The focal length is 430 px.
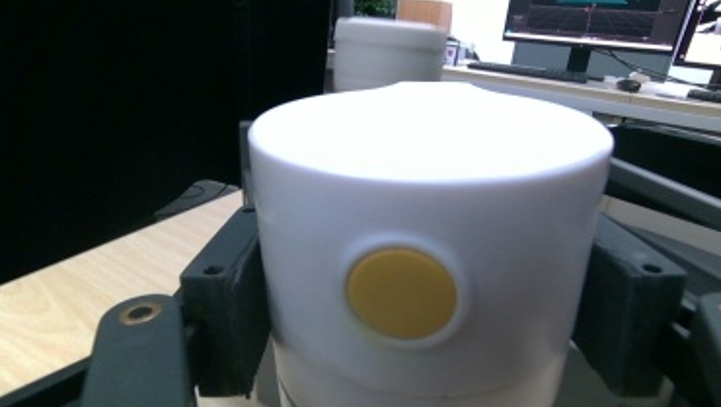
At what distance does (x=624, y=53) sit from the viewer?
168.8 cm

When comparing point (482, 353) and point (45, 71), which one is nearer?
point (482, 353)

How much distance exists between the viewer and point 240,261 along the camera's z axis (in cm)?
7.7

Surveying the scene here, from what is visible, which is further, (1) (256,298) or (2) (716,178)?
(2) (716,178)

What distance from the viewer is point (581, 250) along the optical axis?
0.07 m

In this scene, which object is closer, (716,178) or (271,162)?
(271,162)

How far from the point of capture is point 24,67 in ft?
3.47

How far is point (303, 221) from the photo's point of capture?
2.47 inches

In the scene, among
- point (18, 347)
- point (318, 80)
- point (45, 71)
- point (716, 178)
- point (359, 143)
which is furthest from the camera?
point (318, 80)

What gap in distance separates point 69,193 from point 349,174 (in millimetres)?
1445

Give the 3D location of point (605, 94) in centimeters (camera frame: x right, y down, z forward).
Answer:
(80.5, -35.9, 136.0)

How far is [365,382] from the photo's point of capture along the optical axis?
0.07 meters

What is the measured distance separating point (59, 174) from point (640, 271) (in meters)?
1.44

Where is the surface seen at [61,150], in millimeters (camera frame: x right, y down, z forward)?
(-824, -145, 1187)

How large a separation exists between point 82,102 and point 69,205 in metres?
0.30

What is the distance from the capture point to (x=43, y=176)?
45.79 inches

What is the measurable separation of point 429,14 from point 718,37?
8.266 ft

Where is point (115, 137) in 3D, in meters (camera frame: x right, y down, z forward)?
(-0.749, -0.204, 1.318)

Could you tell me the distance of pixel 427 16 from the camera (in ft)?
11.77

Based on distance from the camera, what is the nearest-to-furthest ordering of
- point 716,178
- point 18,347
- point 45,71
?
point 18,347, point 716,178, point 45,71

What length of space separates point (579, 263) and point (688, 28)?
1840mm

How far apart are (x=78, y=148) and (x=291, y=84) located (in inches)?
27.56

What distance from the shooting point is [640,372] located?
72 mm
